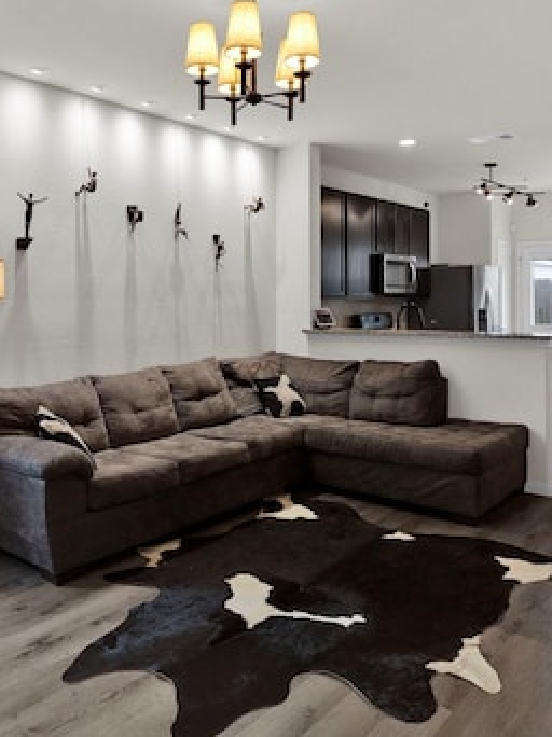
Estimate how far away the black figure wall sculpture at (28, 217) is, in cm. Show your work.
Edges: (30, 192), (26, 251)
Actual size: about 37.0 cm
Apparent size = sqrt((30 - 26)^2 + (251 - 192)^2) = 59 px
Focal length: about 670 px
Depth = focal length * actual size / apparent size = 670 * 37.0 / 59 = 420.2 cm
